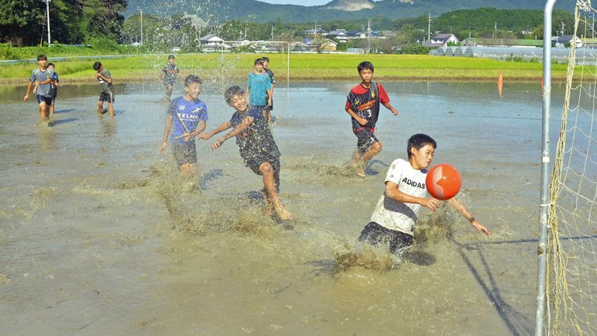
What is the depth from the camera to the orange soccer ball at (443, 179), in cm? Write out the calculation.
Opposite edges: (443, 163), (443, 200)
Physical span across the line of sight ≈ 29.1 cm
Span in pixels = 200 - 163 = 37 px
Focal length ≈ 620 px
Distance = focal length × physical span / span in pixels = 620 × 29.1 / 37 = 487.6 cm
